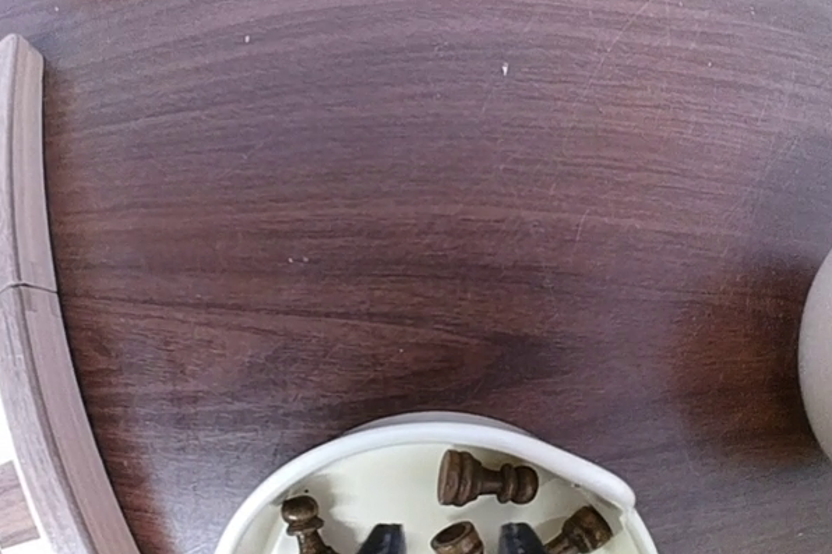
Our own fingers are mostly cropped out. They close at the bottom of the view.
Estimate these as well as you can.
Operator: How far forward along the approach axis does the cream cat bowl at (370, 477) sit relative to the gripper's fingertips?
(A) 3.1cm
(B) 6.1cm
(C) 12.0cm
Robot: A
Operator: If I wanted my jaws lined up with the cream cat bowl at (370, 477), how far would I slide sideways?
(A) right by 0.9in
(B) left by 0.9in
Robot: B
